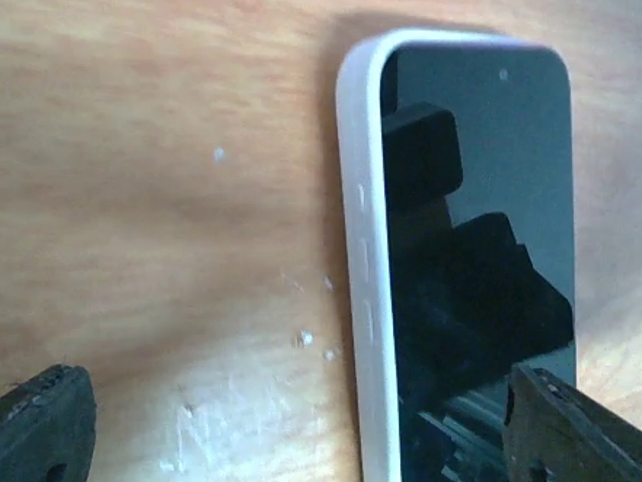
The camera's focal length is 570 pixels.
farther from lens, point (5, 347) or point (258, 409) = point (258, 409)
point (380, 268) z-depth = 5.1 inches
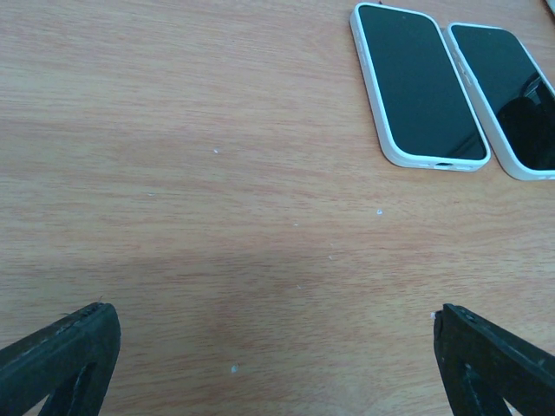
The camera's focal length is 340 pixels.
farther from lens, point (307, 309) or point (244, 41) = point (244, 41)
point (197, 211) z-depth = 6.8 inches
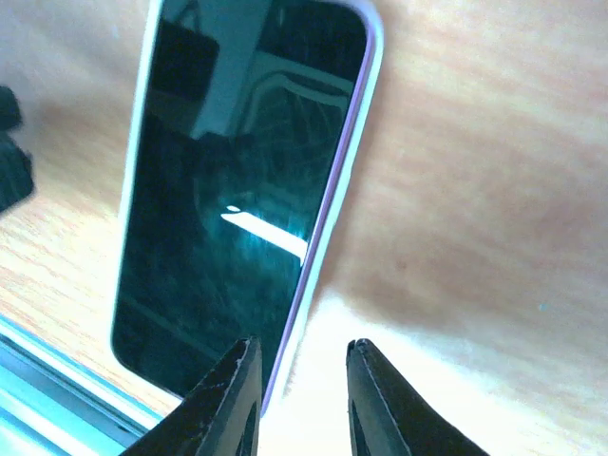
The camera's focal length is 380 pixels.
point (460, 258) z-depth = 4.7 inches
